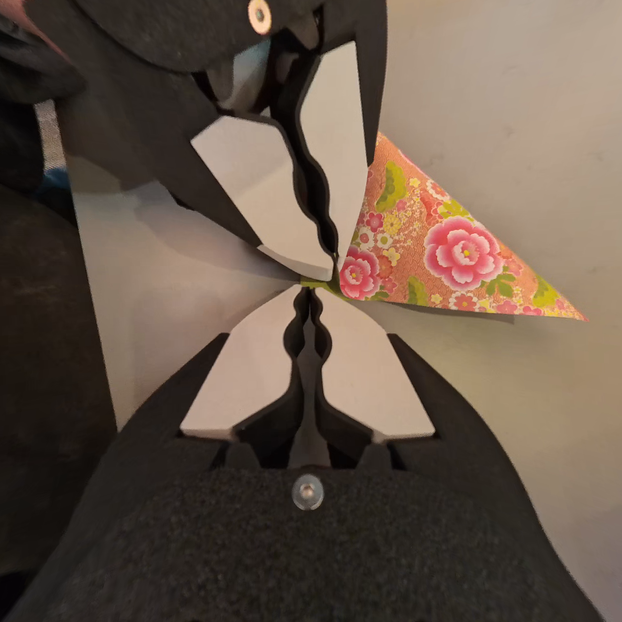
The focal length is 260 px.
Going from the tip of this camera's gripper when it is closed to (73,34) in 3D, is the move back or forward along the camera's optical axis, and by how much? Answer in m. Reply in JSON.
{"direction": "back", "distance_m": 0.089}

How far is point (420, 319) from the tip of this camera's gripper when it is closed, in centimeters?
6.7

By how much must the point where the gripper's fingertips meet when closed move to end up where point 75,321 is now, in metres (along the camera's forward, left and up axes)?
(0.025, 0.151, -0.017)

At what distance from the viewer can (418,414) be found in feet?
0.221

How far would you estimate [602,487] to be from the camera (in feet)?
0.452

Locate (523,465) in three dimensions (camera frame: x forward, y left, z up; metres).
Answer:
(0.140, -0.114, -0.082)

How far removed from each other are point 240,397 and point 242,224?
60 millimetres

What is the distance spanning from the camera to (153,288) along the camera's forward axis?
0.154 m

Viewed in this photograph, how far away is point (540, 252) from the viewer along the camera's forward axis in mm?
156

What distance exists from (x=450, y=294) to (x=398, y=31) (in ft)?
0.624

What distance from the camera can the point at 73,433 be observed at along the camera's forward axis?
6.04 inches

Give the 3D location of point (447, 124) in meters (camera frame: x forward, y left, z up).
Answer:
(0.168, -0.088, 0.120)

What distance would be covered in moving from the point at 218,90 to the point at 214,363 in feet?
0.255

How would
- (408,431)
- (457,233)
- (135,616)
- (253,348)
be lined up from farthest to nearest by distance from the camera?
(457,233) → (253,348) → (408,431) → (135,616)

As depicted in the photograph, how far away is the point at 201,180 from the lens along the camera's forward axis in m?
0.081

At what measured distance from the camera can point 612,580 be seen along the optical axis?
0.132 meters

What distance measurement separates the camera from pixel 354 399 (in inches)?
2.79

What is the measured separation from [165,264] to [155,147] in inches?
3.84

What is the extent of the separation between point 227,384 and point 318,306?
2.03 inches

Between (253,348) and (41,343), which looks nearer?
(253,348)

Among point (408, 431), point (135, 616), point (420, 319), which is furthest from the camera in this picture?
point (420, 319)

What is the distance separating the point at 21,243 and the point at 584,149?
36.6 centimetres

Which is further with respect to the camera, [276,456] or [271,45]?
[276,456]

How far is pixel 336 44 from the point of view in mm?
82

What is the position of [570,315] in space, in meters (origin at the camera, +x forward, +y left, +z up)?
(0.114, -0.113, -0.002)

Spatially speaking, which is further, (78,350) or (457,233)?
(78,350)

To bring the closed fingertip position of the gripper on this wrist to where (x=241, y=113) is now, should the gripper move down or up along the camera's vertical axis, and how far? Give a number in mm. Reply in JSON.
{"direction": "up", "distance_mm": 48}
